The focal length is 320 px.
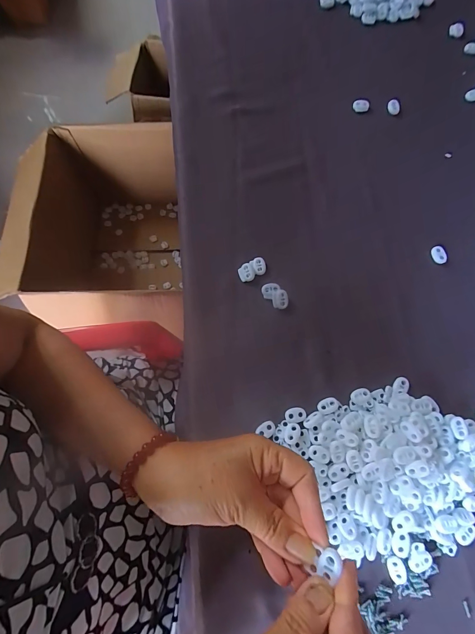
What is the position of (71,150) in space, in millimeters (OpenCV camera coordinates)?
(-411, -411, 780)

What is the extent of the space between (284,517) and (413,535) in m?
0.18

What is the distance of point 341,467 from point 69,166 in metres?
0.90

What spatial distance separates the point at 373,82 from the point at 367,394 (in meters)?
0.45

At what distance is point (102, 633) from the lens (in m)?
0.29

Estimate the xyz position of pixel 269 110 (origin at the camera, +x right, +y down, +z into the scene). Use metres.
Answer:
(0.045, -0.295, 0.452)

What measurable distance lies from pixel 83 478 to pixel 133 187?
2.932 ft

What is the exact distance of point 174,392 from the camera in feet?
1.43

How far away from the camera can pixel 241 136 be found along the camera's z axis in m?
0.44

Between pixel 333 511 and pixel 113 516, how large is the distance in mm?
218

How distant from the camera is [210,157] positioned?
432 millimetres

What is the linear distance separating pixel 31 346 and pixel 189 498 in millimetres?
195

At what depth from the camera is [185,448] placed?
240mm

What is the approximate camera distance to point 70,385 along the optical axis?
273 mm

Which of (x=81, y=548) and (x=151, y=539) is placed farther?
(x=151, y=539)

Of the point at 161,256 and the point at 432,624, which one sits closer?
the point at 432,624

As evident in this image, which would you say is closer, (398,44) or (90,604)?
(90,604)

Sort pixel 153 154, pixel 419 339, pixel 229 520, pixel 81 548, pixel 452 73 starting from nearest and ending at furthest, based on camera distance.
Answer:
pixel 229 520, pixel 81 548, pixel 419 339, pixel 452 73, pixel 153 154

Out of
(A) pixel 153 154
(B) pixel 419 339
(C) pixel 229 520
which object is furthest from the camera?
(A) pixel 153 154

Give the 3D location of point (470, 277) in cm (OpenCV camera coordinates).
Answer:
(29.2, -5.0, 39.5)

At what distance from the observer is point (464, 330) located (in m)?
0.39

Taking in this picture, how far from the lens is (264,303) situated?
39.1 centimetres

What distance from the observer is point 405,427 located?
317 mm
